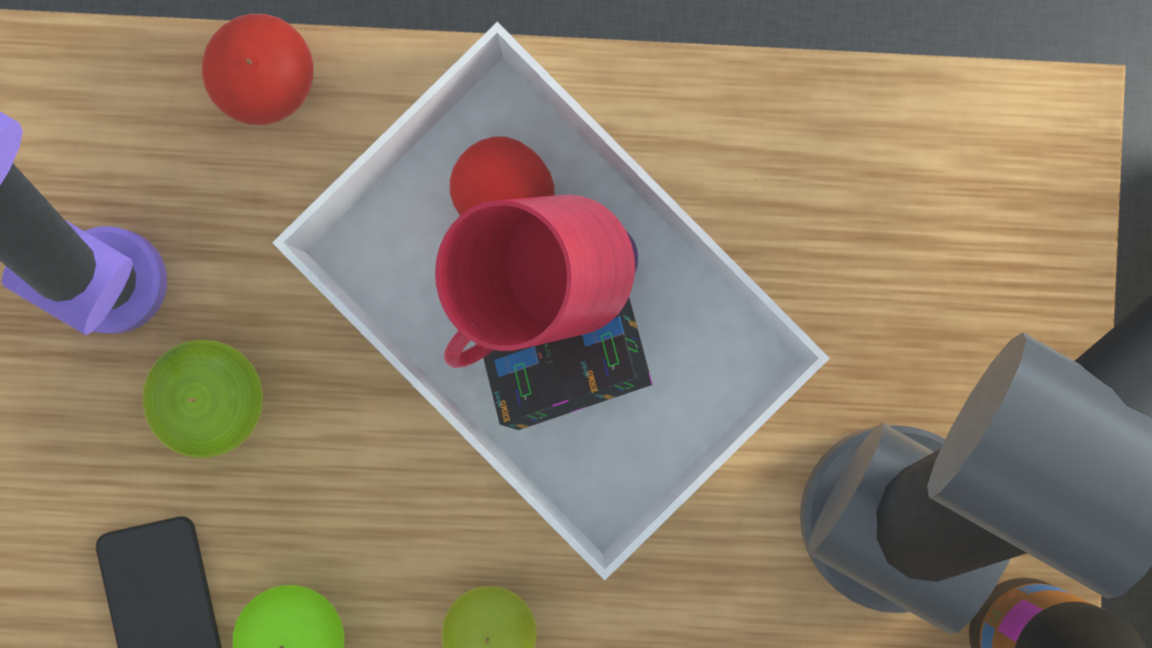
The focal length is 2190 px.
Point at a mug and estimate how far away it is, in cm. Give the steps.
Location: (527, 274)
Edge pixels: (437, 294), (630, 242)
Span in pixels = √((630 - 437)² + (294 - 242)²) = 200 px
Real span ≈ 13.1 cm
Distance from the camera = focal length · real span / span in pixels = 2190 · 13.1 / 200 = 143.4 cm
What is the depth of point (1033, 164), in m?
1.51
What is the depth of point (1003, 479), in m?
1.07
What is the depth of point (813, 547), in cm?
138.9
